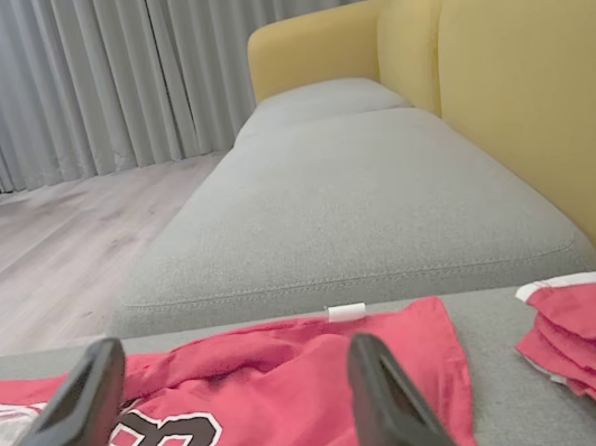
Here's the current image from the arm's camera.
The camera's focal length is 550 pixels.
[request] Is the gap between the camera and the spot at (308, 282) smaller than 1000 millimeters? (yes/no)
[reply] Yes.
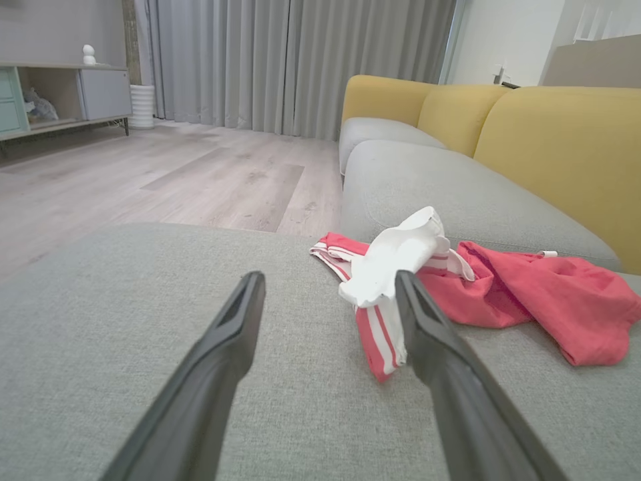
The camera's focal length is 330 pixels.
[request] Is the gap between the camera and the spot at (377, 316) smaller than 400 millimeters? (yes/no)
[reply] Yes.
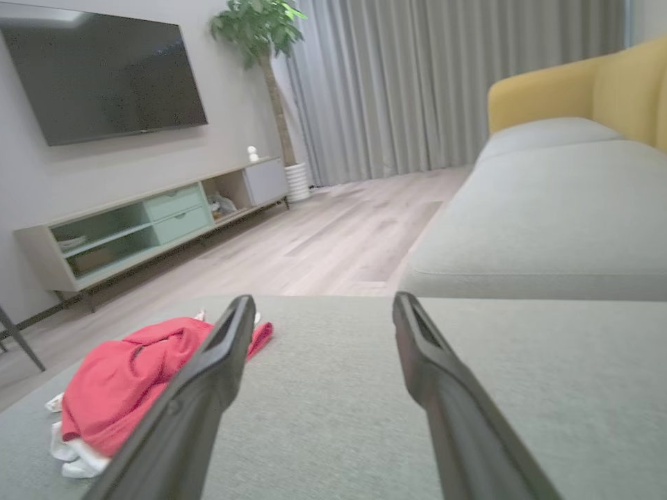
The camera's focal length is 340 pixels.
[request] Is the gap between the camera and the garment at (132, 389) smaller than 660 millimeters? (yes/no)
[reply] Yes.
